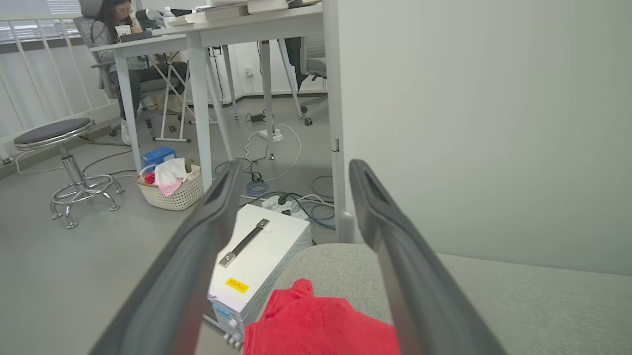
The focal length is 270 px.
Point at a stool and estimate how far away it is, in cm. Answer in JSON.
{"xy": [54, 131], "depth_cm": 116.5}
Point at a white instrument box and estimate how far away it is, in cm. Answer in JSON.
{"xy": [259, 257], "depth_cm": 72.5}
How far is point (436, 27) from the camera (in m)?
0.47
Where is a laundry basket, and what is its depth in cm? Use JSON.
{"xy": [170, 191], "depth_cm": 120.7}
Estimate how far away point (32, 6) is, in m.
2.04
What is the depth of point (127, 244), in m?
1.12
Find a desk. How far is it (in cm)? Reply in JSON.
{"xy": [242, 23], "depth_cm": 72.3}
